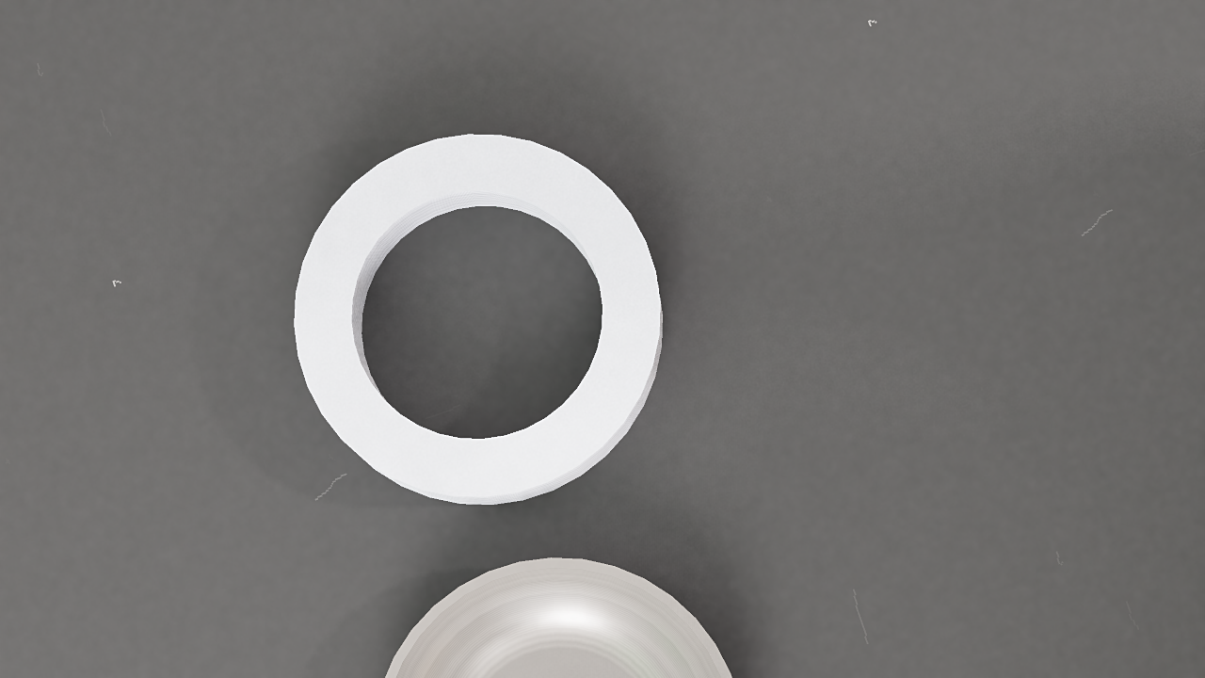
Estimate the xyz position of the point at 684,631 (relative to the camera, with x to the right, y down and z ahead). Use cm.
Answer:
(2.5, 8.7, 89.8)

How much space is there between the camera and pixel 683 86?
3.090ft

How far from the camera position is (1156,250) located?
3.040 ft

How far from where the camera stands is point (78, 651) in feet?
3.031

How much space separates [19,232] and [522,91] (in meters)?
0.163

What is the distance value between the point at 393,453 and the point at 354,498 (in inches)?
1.20

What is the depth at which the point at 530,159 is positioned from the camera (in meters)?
0.916

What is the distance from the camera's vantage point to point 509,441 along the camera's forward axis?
0.903 meters

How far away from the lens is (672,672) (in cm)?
90.6

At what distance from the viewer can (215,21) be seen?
95.2 centimetres

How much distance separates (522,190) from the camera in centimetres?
91.5

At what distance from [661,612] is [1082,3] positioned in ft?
0.759

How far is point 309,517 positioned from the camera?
3.040 ft

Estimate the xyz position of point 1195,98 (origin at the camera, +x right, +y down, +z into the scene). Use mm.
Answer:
(183, -74, 933)

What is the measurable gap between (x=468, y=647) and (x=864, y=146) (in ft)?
0.647

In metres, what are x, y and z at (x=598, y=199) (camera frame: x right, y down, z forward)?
(-0.001, -0.042, 0.913)

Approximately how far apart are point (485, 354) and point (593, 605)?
86 mm

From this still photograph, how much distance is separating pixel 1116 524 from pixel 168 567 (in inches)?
11.39
